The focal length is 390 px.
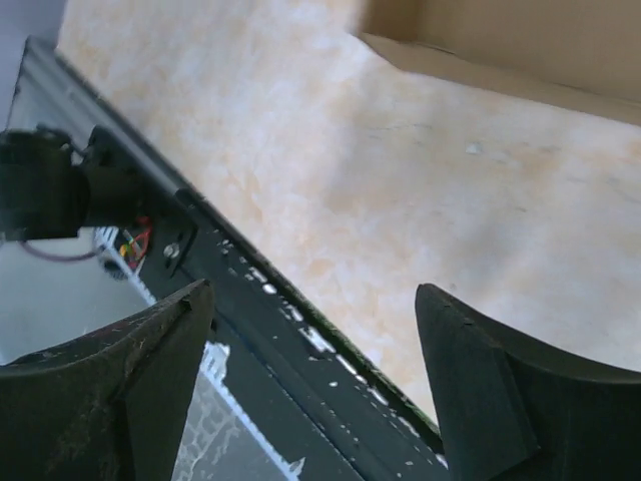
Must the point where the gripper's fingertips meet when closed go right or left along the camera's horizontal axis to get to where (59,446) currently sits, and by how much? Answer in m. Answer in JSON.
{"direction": "left", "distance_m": 0.039}

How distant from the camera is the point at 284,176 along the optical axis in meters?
0.33

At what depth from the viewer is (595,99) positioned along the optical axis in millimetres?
212

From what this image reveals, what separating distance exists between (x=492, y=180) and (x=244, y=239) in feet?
0.69

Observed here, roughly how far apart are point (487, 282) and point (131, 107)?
40.1 cm

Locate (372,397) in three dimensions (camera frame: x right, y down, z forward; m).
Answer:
(0.039, 0.116, 0.296)

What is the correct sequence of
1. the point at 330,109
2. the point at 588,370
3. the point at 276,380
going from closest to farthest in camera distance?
the point at 588,370 < the point at 330,109 < the point at 276,380

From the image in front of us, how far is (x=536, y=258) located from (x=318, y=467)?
0.24 metres

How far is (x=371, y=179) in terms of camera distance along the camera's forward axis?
0.935ft

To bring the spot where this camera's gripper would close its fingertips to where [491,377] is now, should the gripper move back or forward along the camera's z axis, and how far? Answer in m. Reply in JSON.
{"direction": "back", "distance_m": 0.060}

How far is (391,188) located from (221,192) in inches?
6.54

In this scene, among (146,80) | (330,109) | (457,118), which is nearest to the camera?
(457,118)

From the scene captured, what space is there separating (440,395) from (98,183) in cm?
35.4

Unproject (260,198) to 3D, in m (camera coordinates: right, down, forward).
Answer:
(-0.051, -0.039, 0.340)

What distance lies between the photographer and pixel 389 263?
0.28m

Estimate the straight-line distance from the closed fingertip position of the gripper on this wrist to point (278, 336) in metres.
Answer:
0.20

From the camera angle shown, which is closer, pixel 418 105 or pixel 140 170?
pixel 418 105

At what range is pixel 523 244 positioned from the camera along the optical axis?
236mm

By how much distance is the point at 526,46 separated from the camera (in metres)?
0.23

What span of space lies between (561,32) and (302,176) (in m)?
0.19

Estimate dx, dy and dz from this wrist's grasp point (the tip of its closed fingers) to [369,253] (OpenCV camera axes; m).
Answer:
(0.039, -0.013, 0.141)

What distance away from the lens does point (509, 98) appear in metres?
0.23

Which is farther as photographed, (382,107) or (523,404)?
(382,107)

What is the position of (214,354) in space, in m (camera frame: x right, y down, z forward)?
(-0.102, 0.106, 0.377)

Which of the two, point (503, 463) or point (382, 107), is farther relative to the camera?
point (382, 107)

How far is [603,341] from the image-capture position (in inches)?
8.59

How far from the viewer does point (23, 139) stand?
0.31 m
